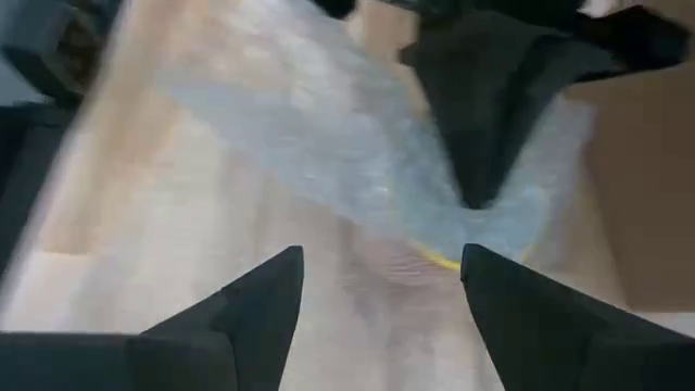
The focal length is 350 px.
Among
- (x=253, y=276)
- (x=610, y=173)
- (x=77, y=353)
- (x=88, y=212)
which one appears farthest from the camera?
(x=610, y=173)

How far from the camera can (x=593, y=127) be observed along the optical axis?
1.115 feet

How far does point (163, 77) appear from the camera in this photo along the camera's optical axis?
10.36 inches

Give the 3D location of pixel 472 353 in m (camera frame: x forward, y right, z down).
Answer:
(0.248, 0.088, 0.110)

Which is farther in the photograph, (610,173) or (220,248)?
(610,173)

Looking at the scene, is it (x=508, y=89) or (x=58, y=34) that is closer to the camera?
(x=508, y=89)

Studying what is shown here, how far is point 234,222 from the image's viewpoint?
23.9 centimetres

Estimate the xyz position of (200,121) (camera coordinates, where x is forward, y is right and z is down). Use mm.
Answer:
(259, -110, -57)

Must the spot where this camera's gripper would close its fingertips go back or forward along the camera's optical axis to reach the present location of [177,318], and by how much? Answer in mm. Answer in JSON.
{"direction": "back", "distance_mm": 48}

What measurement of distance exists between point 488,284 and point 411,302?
170 mm

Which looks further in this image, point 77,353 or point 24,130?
point 24,130

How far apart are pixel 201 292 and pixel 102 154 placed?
0.115 metres

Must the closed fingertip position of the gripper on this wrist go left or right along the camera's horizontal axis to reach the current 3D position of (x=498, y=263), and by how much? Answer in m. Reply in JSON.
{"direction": "right", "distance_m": 0.028}

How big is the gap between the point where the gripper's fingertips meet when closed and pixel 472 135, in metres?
0.073

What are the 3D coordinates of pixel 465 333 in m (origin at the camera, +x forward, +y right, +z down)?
(0.252, 0.083, 0.098)

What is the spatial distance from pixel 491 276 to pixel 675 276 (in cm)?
28.0

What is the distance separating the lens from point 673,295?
266 millimetres

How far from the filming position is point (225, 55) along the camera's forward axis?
283mm

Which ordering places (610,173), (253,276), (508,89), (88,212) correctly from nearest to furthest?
(253,276) < (508,89) < (88,212) < (610,173)

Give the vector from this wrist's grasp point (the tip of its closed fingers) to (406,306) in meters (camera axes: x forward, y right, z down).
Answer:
(0.139, 0.030, 0.058)

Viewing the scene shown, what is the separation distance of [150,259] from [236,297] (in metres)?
0.181

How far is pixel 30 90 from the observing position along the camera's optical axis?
8.95 inches

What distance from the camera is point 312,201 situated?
0.848ft

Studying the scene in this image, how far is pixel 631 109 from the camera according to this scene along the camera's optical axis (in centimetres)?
30.5

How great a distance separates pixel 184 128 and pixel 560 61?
23.4cm

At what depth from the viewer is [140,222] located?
0.737ft

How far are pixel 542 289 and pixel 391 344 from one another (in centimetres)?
18.2
